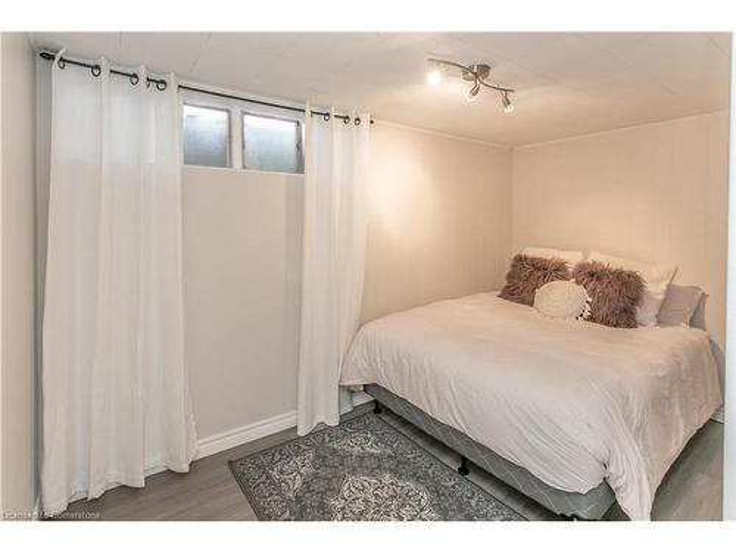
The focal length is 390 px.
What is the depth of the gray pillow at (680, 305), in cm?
273.2
